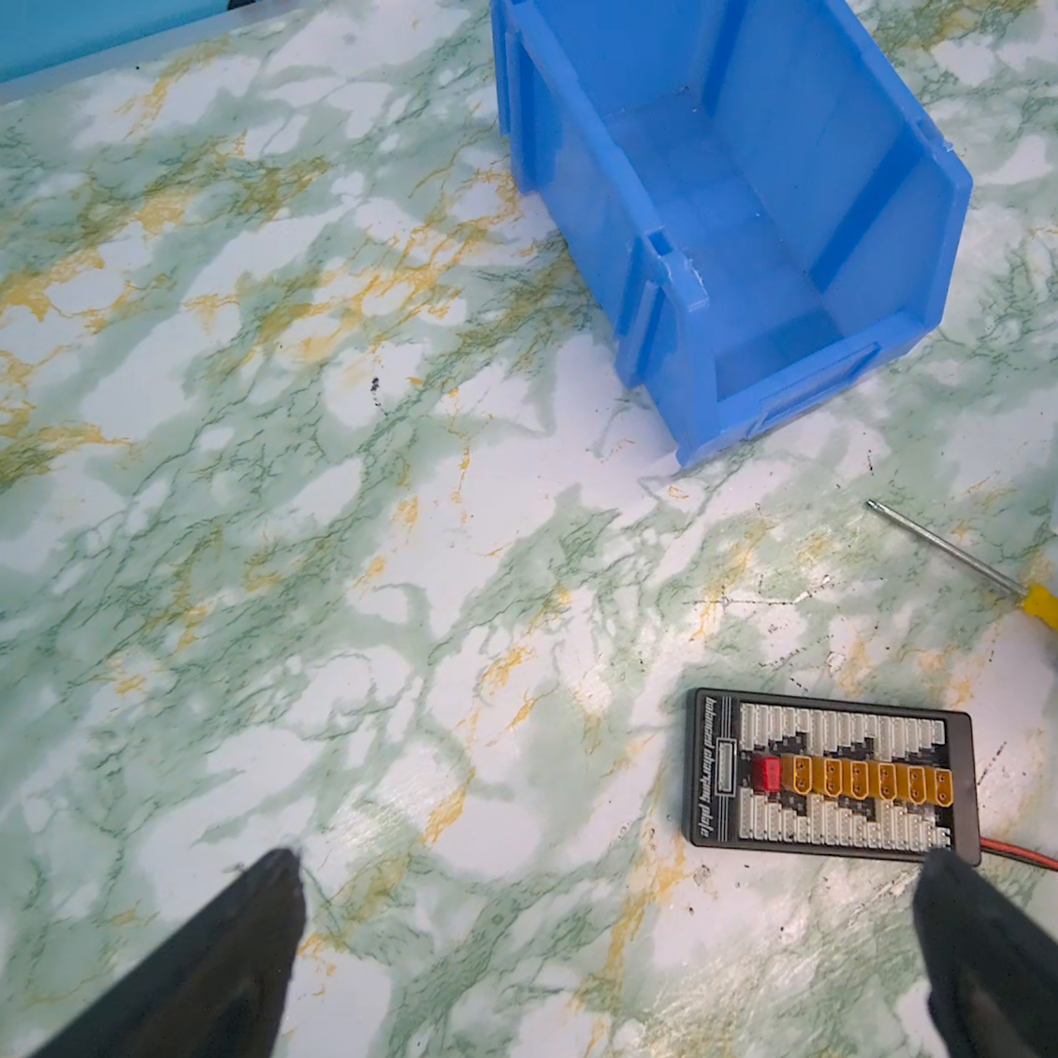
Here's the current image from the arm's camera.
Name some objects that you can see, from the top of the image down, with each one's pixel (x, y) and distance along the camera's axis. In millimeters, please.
1. blue plastic bin: [762, 215]; 397 mm
2. black charging board: [764, 772]; 292 mm

